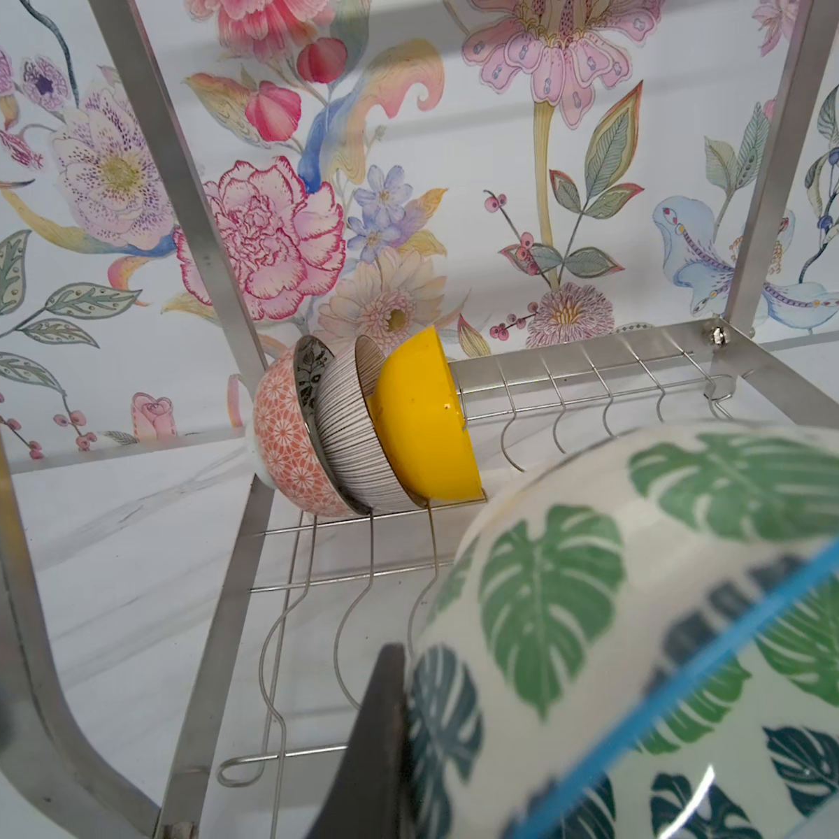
Does a 30 mm opening suffice to grasp the yellow bowl at (414, 400) across its width?
A) No B) Yes
A)
Measure the yellow bowl at (414, 400) for me, longest side.
A) 390 mm B) 187 mm C) 89 mm
C)
Estimate the distance from the camera to the yellow bowl at (414, 400).
A) 78 mm B) 262 mm C) 143 mm
B)
